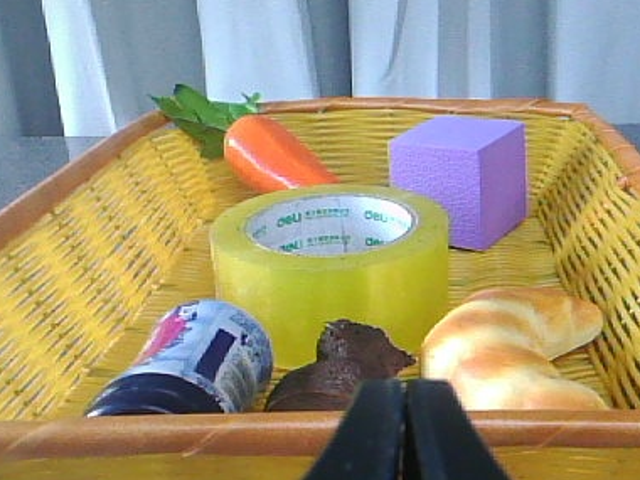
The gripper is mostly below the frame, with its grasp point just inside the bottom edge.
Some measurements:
Prompt: Looking at the gripper, is the small jar at <202, 359> off to its left or its right? Answer in JSON.
Response: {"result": "left"}

Prompt: Looking at the gripper, is the purple cube at <458, 160> off to its left or its right? Answer in JSON.
Response: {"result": "right"}

Prompt: Along the approach axis only, how far from the fingertips to the purple cube at <458, 160>? Use metres. Answer in JSON.
Response: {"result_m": 0.341}

